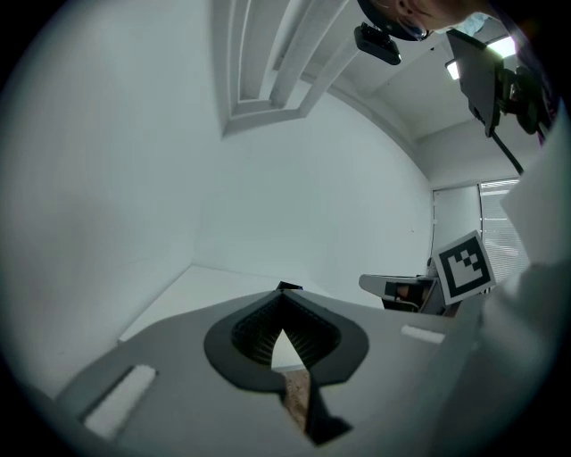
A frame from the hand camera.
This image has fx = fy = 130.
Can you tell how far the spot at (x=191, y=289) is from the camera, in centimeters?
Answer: around 46.1 centimeters
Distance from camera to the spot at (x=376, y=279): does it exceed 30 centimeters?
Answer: no
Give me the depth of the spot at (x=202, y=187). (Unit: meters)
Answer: around 0.667 meters
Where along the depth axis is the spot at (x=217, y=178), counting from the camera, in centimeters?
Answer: around 72.1 centimeters
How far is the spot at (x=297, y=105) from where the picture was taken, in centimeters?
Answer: around 87.8 centimeters
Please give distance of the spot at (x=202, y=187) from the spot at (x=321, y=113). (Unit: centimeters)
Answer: around 113.1 centimeters
